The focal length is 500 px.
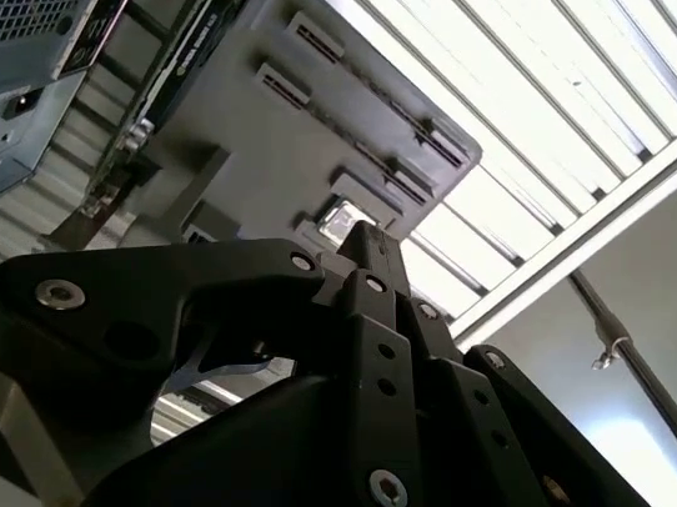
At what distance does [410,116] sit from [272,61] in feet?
0.320

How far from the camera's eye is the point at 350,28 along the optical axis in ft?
1.036

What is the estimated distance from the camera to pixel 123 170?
13.41 inches

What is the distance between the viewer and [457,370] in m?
0.095

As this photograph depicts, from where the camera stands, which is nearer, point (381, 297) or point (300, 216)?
point (381, 297)

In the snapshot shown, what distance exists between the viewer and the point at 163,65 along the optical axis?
0.851 feet

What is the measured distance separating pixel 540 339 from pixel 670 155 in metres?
1.156

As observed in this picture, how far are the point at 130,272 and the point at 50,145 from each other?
34.1cm

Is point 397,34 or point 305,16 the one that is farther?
point 397,34

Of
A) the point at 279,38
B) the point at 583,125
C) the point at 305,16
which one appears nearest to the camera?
the point at 305,16

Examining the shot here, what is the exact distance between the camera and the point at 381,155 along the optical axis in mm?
353

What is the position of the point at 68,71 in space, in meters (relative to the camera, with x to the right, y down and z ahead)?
(-0.163, -0.110, 0.302)

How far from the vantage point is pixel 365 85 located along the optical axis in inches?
12.96

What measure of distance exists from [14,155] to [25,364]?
353mm

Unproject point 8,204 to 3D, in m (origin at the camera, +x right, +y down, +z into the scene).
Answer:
(-0.259, -0.039, 0.391)

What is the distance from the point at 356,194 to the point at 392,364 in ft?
0.915

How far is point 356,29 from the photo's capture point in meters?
0.319

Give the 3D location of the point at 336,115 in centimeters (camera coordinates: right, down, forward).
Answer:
(-0.1, -9.4, 34.0)

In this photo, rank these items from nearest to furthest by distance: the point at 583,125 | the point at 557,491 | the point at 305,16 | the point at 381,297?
1. the point at 557,491
2. the point at 381,297
3. the point at 305,16
4. the point at 583,125

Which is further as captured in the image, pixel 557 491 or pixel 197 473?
pixel 557 491

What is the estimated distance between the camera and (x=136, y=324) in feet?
0.247

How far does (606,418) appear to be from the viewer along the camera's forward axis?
1567 millimetres

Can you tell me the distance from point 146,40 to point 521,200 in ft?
0.946
